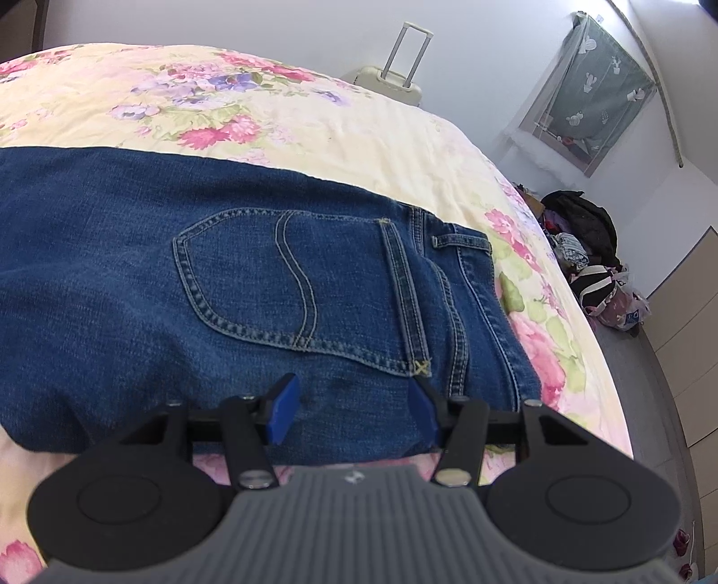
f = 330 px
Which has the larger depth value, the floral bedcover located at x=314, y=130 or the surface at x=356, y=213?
the floral bedcover located at x=314, y=130

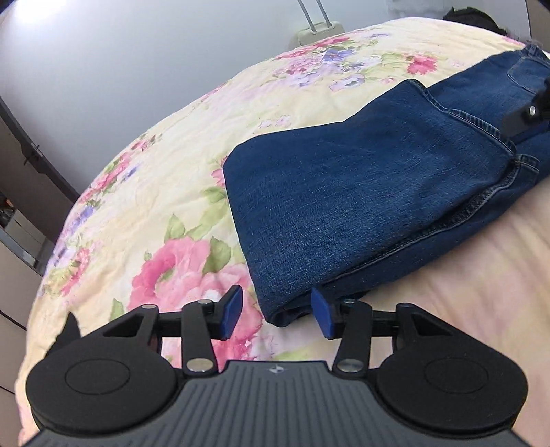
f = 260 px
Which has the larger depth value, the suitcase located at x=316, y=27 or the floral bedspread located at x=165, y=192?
the suitcase

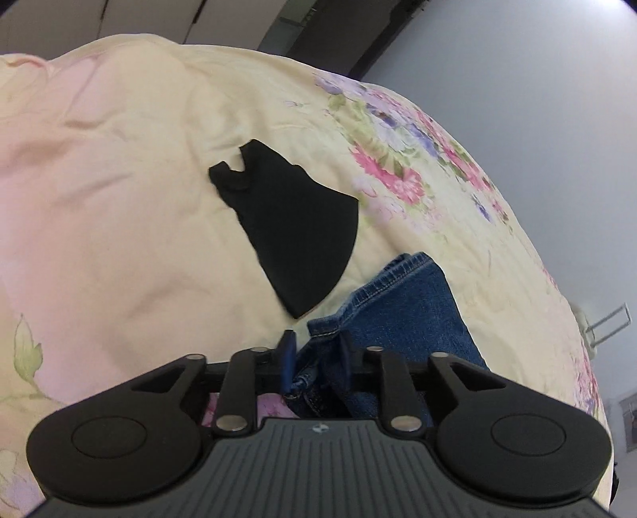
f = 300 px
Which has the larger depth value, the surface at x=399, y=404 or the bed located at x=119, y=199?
the bed located at x=119, y=199

